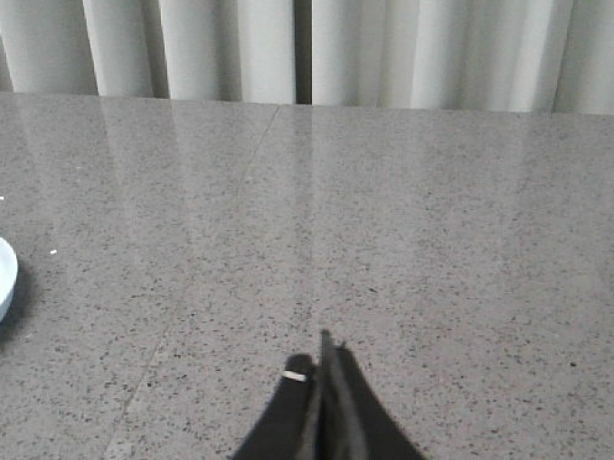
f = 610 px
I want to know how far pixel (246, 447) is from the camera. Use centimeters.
Approximately 8.1 centimeters.
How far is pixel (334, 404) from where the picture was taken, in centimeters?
Approximately 9.1 centimeters.
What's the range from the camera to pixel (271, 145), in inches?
Approximately 24.3 inches.
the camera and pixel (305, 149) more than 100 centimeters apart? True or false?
False.
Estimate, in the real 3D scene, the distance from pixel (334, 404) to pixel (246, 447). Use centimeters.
Approximately 1.6 centimeters.
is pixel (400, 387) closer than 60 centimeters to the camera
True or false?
True.
